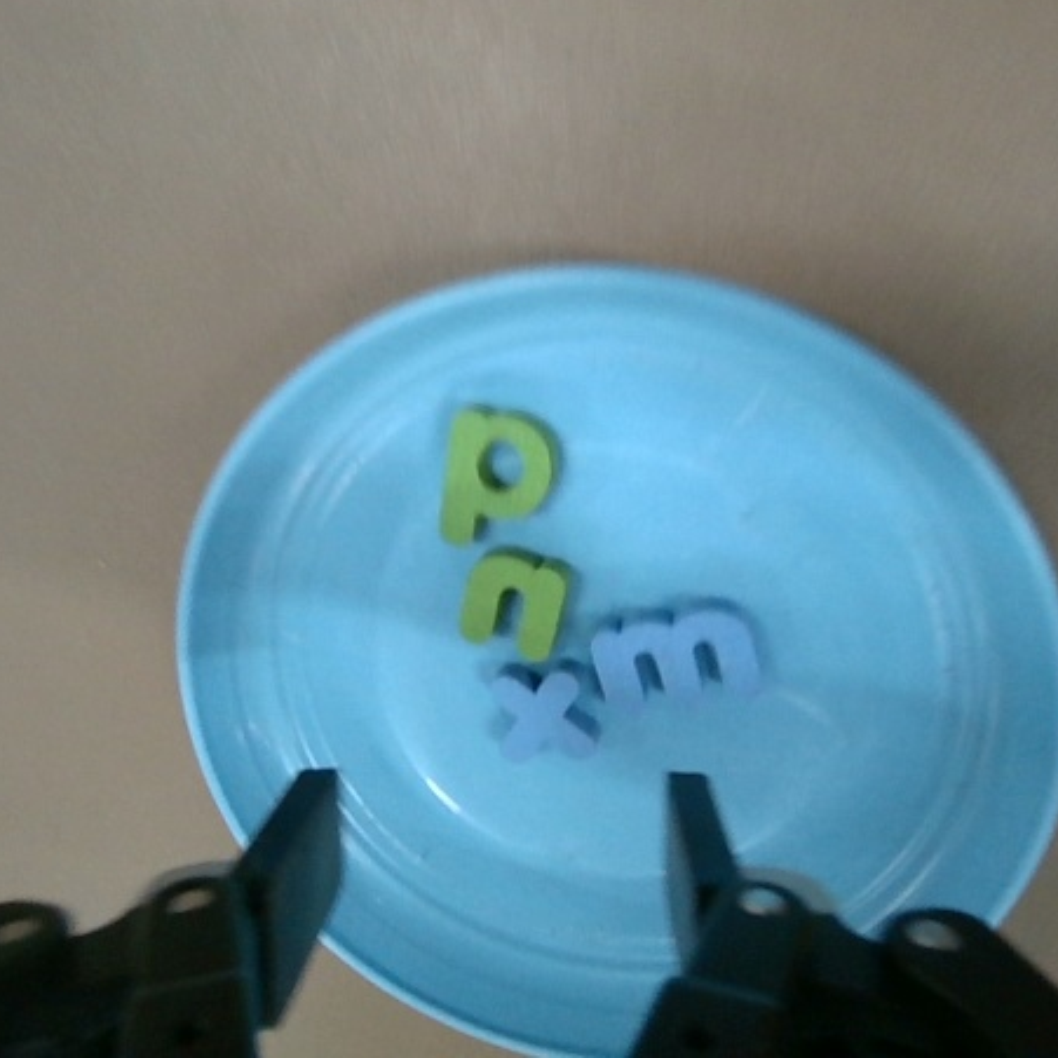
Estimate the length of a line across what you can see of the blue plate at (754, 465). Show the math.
Actual span ~ 19.4 cm
Edge pixels: (211, 784), (1014, 499)
Apparent span = sqrt((1014 - 211)**2 + (784 - 499)**2) = 852 px
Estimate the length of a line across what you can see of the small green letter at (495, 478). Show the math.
Actual span ~ 2.4 cm
Edge pixels: (447, 473), (550, 485)
Apparent span = sqrt((550 - 447)**2 + (485 - 473)**2) = 104 px
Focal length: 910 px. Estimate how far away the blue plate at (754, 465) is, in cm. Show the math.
Distance from the camera = focal length * actual span / apparent span = 910 * 19.4 / 852 = 20.7 cm
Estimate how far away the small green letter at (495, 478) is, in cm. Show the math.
Distance from the camera = focal length * actual span / apparent span = 910 * 2.4 / 104 = 21.0 cm
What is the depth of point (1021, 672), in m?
0.190
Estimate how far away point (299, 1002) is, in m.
0.281
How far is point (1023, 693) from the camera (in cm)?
19.1
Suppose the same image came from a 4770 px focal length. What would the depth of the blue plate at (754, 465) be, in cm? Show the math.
Distance from the camera = focal length * actual span / apparent span = 4770 * 19.4 / 852 = 108.6 cm
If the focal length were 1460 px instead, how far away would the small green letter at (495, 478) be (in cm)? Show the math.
Distance from the camera = focal length * actual span / apparent span = 1460 * 2.4 / 104 = 33.7 cm
